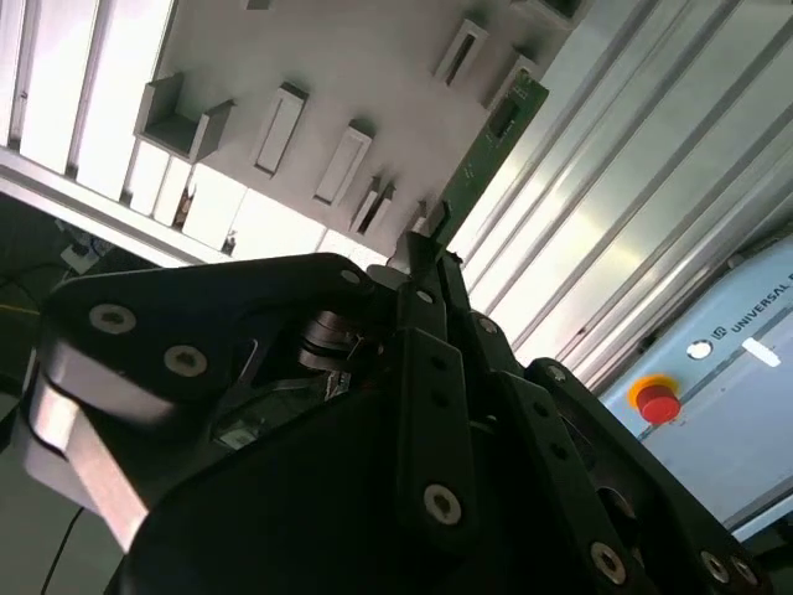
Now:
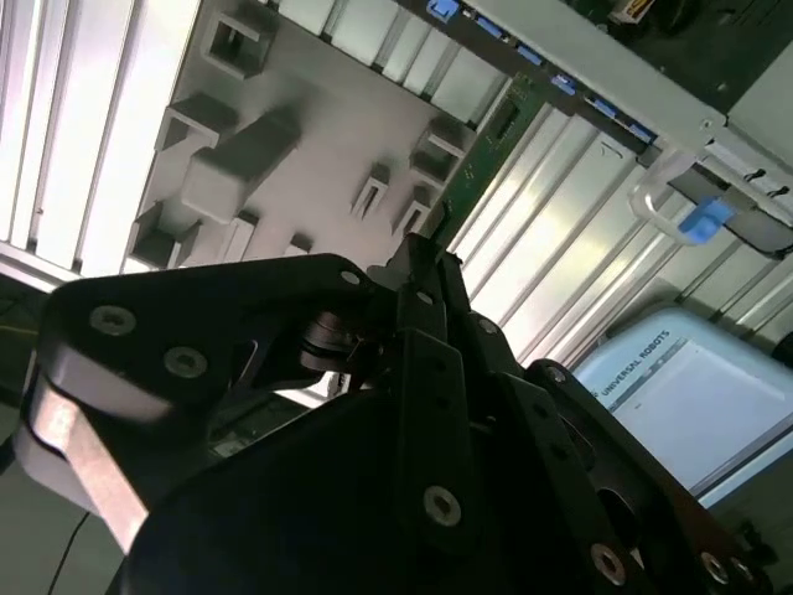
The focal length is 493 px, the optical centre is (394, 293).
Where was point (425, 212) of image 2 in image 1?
[534, 75]
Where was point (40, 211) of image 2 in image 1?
[24, 94]
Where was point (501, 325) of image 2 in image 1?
[602, 247]
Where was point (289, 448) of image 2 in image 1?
on the gripper
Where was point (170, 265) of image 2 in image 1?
[193, 153]
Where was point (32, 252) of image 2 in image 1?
[15, 151]
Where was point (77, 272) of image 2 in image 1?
[72, 179]
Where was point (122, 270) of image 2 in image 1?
[130, 178]
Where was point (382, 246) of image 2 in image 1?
[465, 134]
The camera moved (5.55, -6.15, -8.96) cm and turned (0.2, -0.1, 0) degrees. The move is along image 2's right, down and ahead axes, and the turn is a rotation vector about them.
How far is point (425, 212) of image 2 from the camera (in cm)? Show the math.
Match in image 1: (534, 75)
Lens distortion: small
Corrected for the turn = (534, 75) rotated by (-0.2, 0.1, 0) degrees = (535, 77)
Disparity in y = 77 - 212 = -135 px
Pixels from centre = 77 - 293 = -216 px
Depth = (focal length · move down - pixels from centre · move ahead) / disparity = (493 · (-6.15) - (-216) · (-8.96)) / (-135) = (-3031.95 - 1935.36) / (-135) = -4967.31 / (-135) = 36.8 cm
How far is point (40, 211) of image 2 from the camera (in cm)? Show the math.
Match in image 1: (24, 94)
Lens distortion: small
Corrected for the turn = (24, 94) rotated by (-0.2, 0.1, 0) degrees = (26, 96)
Disparity in y = 96 - 211 = -115 px
Pixels from centre = 96 - 293 = -197 px
Depth = (focal length · move down - pixels from centre · move ahead) / disparity = (493 · (-6.15) - (-197) · (-8.96)) / (-115) = (-3031.95 - 1765.12) / (-115) = -4797.07 / (-115) = 41.7 cm
